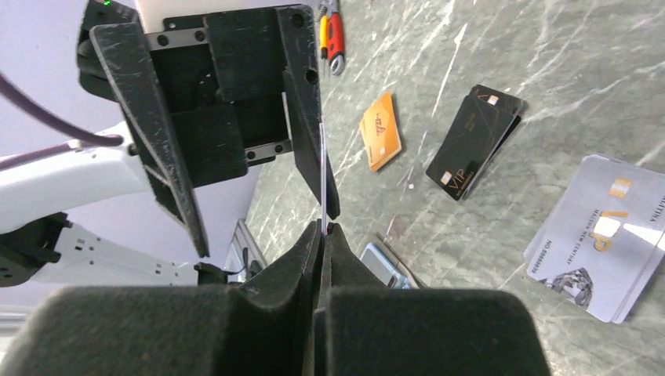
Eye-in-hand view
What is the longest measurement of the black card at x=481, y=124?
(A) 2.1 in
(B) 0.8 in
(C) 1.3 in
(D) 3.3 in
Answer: D
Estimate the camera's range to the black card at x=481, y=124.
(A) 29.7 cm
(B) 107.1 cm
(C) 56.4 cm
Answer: A
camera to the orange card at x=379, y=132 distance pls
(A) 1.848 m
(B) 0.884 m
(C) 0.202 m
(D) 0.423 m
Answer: D
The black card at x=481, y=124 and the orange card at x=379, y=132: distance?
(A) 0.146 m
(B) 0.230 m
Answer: A
